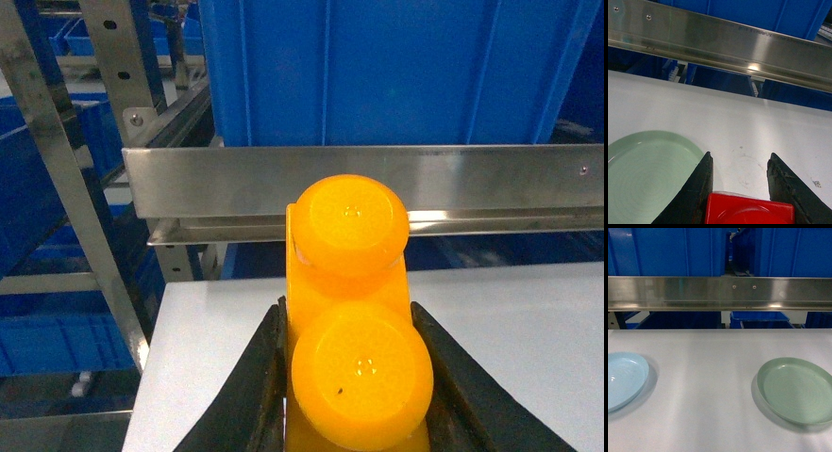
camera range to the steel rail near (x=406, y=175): 0.355 m
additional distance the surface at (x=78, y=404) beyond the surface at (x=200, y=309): 0.399 m
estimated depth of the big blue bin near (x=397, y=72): 0.318 m
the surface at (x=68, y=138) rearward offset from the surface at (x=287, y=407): 0.344 m
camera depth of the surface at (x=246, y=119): 0.330 m
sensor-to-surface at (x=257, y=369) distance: 0.073 m
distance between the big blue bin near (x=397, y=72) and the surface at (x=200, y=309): 0.310 m
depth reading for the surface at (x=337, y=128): 0.342 m
